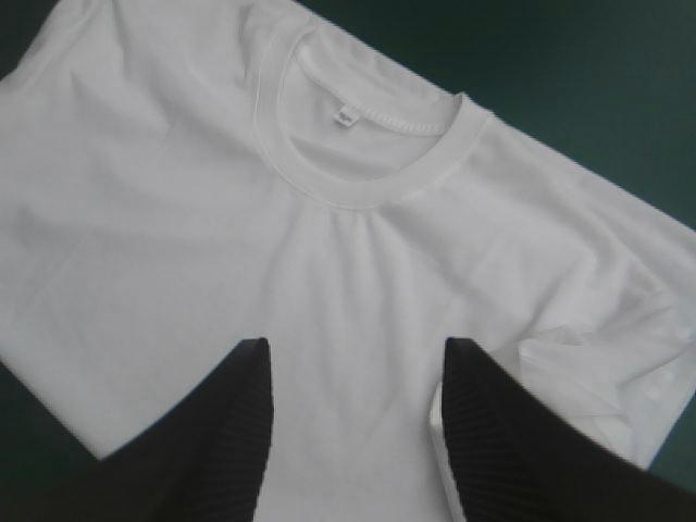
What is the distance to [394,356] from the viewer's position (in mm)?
343

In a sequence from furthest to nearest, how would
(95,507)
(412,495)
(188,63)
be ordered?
(188,63), (412,495), (95,507)

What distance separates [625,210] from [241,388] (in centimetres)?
33.1

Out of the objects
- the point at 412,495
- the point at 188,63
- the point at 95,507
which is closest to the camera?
the point at 95,507

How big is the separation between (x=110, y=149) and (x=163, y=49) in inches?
3.81

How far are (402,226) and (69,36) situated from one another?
32.8cm

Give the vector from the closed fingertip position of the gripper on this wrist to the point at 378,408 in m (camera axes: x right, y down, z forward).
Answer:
(0.019, 0.075, 0.211)

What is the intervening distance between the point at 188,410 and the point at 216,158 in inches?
13.22

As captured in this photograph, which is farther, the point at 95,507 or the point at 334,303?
the point at 334,303

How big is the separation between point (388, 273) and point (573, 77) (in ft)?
0.675

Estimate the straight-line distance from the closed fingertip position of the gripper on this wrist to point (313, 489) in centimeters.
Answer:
23.1

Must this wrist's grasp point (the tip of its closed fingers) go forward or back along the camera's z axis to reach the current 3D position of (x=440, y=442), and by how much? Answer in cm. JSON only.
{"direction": "forward", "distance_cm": 19.6}

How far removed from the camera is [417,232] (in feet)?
1.210

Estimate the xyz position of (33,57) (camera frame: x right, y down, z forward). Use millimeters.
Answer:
(-261, -149, 451)

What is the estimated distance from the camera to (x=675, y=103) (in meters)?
0.390

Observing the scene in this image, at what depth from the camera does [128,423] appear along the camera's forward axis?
13.42 inches

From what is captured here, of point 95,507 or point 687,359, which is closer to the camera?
point 95,507

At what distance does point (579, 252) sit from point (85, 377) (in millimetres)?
334

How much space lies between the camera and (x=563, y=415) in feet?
1.062

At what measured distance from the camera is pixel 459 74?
0.414 m

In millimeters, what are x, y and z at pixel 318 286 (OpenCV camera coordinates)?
(-19, 35, 364)

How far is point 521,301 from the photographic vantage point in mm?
349

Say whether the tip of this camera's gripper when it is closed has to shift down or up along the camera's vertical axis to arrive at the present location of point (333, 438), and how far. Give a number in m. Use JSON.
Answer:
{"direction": "down", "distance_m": 0.092}

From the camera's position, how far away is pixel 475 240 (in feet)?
1.191

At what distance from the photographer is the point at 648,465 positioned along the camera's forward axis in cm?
31.2

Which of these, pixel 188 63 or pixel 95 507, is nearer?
pixel 95 507

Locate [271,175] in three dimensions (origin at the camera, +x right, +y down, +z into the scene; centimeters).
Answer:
(-5.5, -4.4, 39.3)
